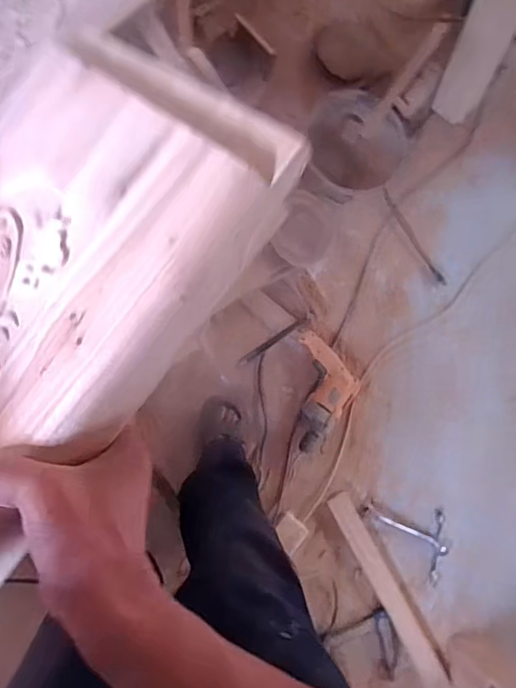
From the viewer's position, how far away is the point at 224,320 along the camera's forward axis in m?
1.30

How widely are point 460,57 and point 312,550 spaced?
1242 mm

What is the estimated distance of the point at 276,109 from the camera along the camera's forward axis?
136.6 centimetres

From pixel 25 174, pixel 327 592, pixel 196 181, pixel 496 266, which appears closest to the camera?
pixel 196 181

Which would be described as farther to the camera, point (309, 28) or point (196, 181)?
point (309, 28)

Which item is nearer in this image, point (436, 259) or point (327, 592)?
point (327, 592)

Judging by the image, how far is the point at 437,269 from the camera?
1.44 m

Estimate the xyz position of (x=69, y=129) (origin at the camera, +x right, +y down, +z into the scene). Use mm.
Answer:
(-130, -149, 365)

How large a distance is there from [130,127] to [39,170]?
8.9cm

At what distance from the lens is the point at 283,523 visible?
129.4cm

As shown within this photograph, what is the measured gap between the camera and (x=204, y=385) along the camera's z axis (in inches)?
50.61

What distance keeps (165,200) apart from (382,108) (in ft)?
4.08

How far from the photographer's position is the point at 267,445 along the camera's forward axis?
1.34 metres

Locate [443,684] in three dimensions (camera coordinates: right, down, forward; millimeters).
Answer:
(472, 868, 1342)

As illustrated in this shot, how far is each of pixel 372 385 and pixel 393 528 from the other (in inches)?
14.70

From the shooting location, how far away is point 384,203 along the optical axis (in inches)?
56.18

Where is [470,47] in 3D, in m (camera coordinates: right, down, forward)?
(0.482, -0.672, 1.192)

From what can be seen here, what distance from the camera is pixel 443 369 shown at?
4.651 feet

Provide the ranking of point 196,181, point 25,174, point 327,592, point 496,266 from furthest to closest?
point 496,266 → point 327,592 → point 25,174 → point 196,181

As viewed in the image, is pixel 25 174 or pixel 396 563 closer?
pixel 25 174

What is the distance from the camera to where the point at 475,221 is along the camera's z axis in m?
1.45

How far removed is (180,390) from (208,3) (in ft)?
3.22

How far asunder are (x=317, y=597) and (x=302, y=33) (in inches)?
59.51
